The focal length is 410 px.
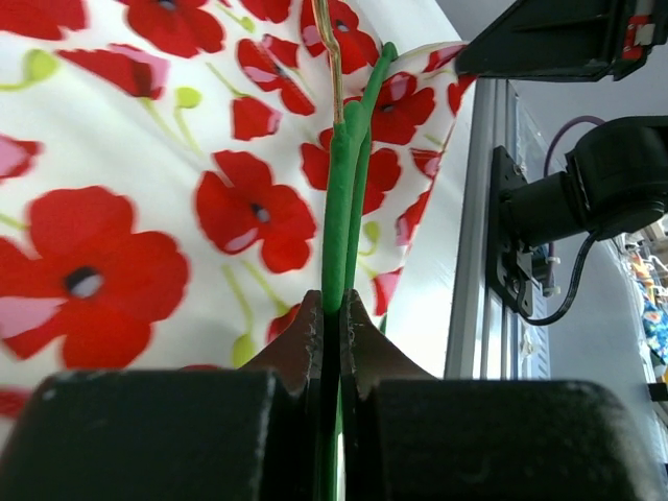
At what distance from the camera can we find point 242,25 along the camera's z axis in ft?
0.75

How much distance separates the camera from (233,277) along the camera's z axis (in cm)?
17.6

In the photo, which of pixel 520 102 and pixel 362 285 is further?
pixel 520 102

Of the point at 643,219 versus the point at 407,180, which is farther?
the point at 643,219

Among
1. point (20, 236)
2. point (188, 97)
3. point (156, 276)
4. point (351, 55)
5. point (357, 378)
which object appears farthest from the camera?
point (351, 55)

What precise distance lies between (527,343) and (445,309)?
127 millimetres

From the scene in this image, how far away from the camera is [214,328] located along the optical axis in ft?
0.53

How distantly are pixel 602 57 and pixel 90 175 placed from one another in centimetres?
25.4

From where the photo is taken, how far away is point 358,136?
143 mm

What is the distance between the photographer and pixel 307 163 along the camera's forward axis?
9.12 inches

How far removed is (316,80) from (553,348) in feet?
1.15

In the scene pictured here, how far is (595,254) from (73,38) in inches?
29.59

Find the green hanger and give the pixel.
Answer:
(336, 223)

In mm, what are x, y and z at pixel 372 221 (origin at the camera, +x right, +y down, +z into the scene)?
(20, -19, 241)

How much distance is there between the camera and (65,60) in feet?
0.50

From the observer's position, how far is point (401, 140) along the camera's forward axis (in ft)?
0.83

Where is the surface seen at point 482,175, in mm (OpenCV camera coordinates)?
(152, -82, 427)

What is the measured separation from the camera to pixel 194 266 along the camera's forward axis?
0.16 meters
